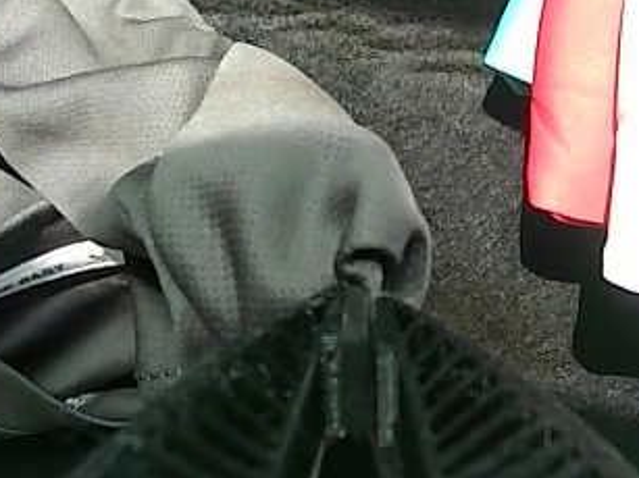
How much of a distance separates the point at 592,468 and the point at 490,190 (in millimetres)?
196

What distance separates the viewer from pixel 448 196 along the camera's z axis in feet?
0.942

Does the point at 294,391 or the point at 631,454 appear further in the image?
the point at 631,454

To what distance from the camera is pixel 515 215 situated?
0.289 meters

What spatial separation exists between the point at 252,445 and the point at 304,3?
0.194 meters

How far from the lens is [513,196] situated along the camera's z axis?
0.288 metres

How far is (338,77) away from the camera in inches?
11.02

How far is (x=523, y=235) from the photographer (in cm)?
29.0

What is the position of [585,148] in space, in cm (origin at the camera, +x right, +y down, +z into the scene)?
(6.8, -2.3, 23.7)

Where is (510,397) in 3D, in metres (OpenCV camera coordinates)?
(0.022, 0.018, 0.109)

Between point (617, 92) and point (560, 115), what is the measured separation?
0.051 feet

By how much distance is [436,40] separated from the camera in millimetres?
279

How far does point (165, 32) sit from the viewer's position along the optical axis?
23.9 centimetres

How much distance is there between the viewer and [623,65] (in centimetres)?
23.0

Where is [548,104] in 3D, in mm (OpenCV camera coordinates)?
(60, -35, 241)

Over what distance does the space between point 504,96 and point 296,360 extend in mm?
182

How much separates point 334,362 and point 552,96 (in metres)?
0.139

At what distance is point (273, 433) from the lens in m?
0.108

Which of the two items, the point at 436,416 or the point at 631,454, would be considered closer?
the point at 436,416

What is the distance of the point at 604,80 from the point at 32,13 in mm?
142

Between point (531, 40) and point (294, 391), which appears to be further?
point (531, 40)
